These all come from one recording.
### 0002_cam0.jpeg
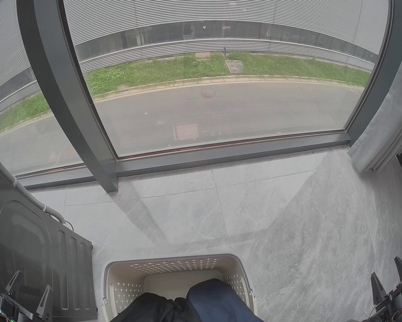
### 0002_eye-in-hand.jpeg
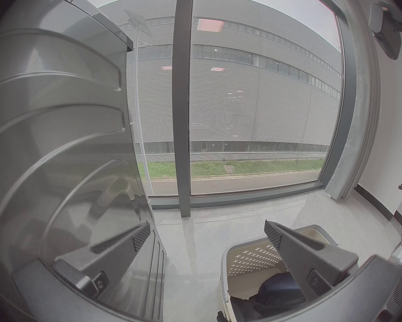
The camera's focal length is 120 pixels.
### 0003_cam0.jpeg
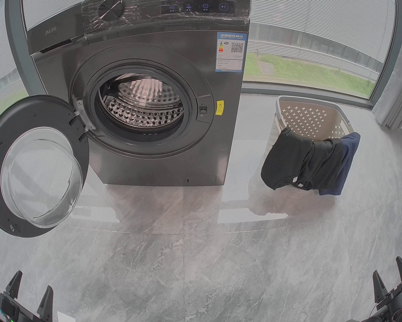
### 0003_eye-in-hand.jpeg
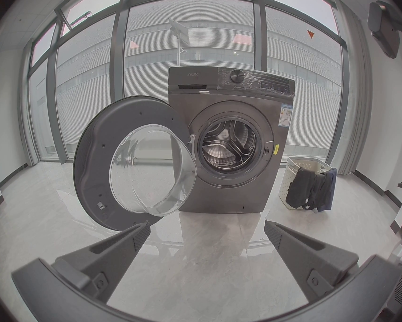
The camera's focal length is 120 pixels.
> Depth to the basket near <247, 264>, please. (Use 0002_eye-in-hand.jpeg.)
35.2 centimetres
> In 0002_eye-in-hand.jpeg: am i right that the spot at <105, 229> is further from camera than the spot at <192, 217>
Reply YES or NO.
NO
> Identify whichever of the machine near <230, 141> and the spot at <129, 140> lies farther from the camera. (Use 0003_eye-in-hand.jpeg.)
the machine near <230, 141>
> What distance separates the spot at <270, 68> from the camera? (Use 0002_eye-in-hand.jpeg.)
57.5 centimetres
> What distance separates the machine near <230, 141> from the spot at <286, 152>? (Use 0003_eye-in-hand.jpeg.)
111.9 centimetres
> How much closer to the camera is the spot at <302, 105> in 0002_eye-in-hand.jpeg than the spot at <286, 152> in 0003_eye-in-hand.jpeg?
72.0 centimetres
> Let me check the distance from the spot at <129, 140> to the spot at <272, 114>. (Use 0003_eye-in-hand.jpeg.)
57.9 centimetres
